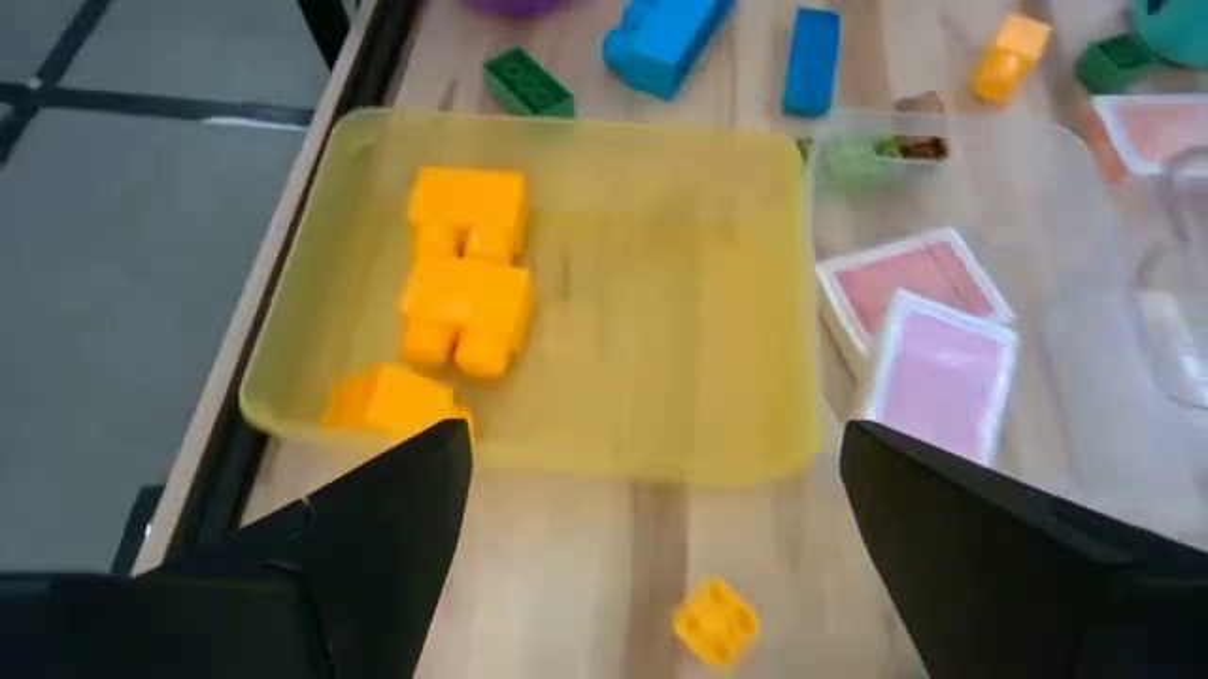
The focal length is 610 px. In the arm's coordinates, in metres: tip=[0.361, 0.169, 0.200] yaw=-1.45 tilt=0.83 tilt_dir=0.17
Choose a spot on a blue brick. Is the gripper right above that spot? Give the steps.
Blue brick: at (806, 97)
Spot straight below the gripper: (656, 584)
Gap right in the image ≈ 0.113 m
Gap up in the image ≈ 0.306 m
Image right, in the arm's axes = (cos(yaw), sin(yaw)) = (cos(-1.45), sin(-1.45)) = (0.121, -0.993)
Image up, in the arm's axes = (-sin(yaw), cos(yaw)) = (0.993, 0.121)
Move = gap right × image right + gap up × image up = 0.113 × (0.121, -0.993) + 0.306 × (0.993, 0.121) = (0.318, -0.075) m
New position = tip + move = (0.361, 0.169) + (0.318, -0.075) = (0.679, 0.094) m
Distance to move = √(0.318² + (-0.075)²) = 0.327 m
Lined up (within 0.02 m)? 0.327 ≥ 0.02, so no
